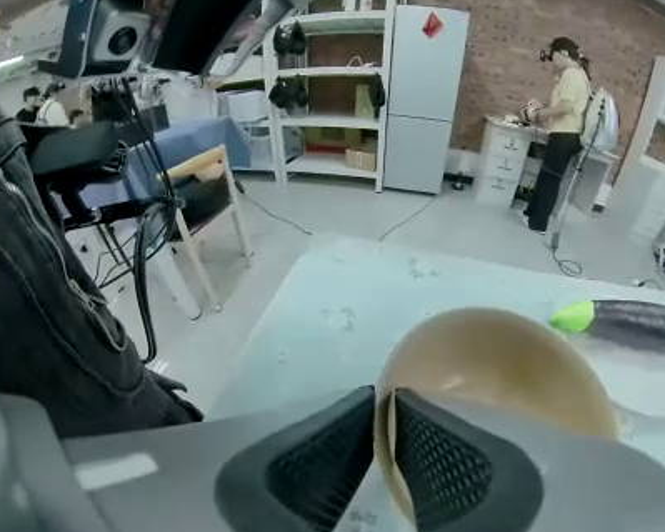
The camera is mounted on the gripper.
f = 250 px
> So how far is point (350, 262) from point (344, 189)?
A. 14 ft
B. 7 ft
B
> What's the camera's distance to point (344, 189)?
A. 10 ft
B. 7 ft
B
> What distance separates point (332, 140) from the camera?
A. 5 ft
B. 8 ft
B
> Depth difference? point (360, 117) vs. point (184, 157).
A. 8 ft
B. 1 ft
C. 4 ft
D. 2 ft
C
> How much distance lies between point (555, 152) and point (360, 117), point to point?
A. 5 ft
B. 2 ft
A
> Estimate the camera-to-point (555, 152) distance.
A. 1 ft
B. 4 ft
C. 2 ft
B
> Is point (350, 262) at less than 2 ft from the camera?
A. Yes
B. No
A
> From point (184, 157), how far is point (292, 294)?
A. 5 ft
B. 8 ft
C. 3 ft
C
